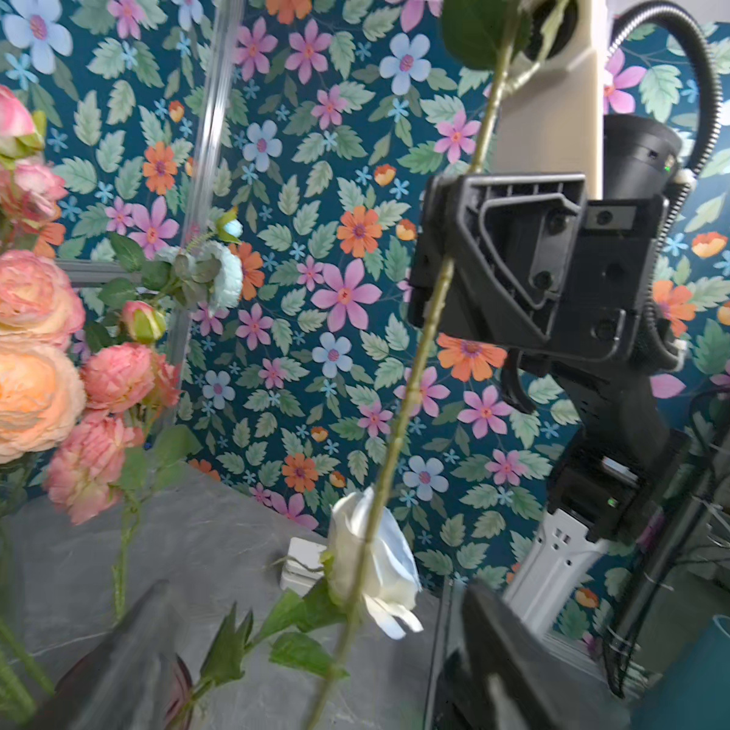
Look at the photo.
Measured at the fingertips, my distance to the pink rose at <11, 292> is 28.4 centimeters.
